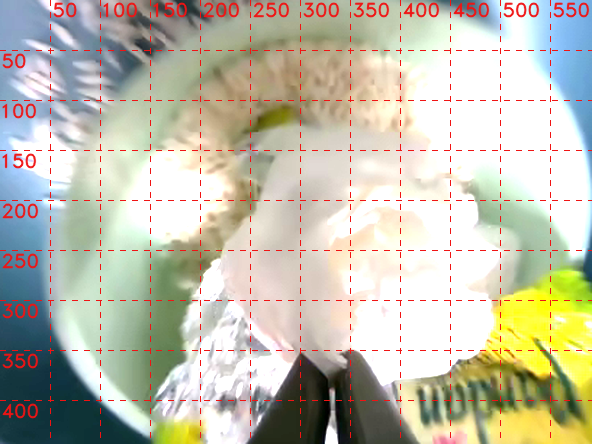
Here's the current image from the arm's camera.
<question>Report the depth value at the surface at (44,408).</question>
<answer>The camera sees the surface at (44,408) at a depth of 4.9 inches.</answer>
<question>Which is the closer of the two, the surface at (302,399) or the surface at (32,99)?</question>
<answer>Comparing the surface at (302,399) and the surface at (32,99), the smaller distance from the camera belongs to the surface at (302,399).</answer>
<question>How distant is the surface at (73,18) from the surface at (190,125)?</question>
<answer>The surface at (190,125) and the surface at (73,18) are 1.5 inches apart.</answer>
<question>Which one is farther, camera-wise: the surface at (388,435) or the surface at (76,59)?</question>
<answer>As for the surface at (388,435) and the surface at (76,59), the farther away is the surface at (76,59).</answer>
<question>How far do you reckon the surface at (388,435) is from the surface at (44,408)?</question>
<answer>As the crow flies, the surface at (388,435) to the surface at (44,408) is 3.9 inches.</answer>
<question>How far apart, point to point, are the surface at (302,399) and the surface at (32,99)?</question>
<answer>The surface at (302,399) and the surface at (32,99) are 4.1 inches apart.</answer>
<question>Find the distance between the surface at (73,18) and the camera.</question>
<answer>The distance from the camera to the surface at (73,18) is 4.6 inches.</answer>
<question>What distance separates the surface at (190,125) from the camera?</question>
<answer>The z-distance from the camera to the surface at (190,125) is 4.8 inches.</answer>
